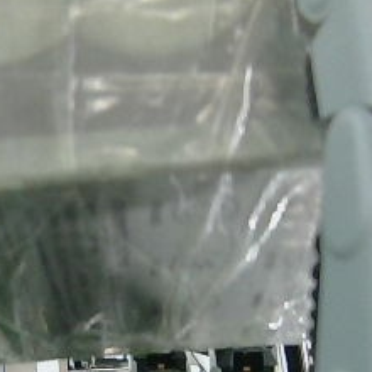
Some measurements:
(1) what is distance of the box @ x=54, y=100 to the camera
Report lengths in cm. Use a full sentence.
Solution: Looking through the camera, the box @ x=54, y=100 is about 13.1 cm away.
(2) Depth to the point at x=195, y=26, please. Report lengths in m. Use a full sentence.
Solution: The range from the camera to the point at x=195, y=26 is 0.139 m.
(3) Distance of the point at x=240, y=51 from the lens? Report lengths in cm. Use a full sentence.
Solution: The point at x=240, y=51 sits 13.6 cm from the camera.
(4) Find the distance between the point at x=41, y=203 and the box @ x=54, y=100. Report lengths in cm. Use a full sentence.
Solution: The real-world distance between the point at x=41, y=203 and the box @ x=54, y=100 is approximately 1.7 cm.
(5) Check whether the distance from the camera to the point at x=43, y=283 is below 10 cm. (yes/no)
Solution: No
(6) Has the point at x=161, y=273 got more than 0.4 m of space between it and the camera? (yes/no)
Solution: No
